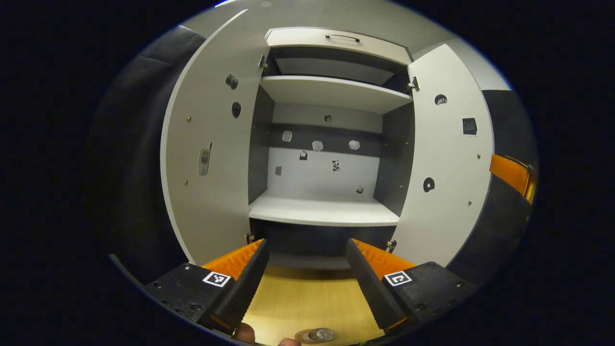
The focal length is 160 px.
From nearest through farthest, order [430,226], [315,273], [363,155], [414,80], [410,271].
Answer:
1. [410,271]
2. [430,226]
3. [414,80]
4. [315,273]
5. [363,155]

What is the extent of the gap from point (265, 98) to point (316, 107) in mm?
233

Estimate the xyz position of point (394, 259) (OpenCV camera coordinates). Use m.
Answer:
(0.070, 0.075, 0.090)

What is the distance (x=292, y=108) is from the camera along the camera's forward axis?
0.61 m

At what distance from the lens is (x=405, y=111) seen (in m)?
0.40

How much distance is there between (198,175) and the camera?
7.14 inches

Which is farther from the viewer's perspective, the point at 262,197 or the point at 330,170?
the point at 330,170

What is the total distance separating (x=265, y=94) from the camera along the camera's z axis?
46.0 centimetres

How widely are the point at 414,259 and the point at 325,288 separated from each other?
0.32m

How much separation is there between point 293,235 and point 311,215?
22.3cm

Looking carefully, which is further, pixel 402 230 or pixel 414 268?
pixel 402 230

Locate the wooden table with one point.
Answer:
(307, 298)

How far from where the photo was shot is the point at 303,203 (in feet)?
1.67

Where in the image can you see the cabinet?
(331, 48)

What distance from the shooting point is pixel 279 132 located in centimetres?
63.6

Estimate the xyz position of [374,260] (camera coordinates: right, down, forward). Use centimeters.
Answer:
(5.3, 7.6, 9.6)

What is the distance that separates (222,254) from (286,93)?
0.58 metres

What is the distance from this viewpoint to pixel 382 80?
491 millimetres

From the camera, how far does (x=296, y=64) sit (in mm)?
469
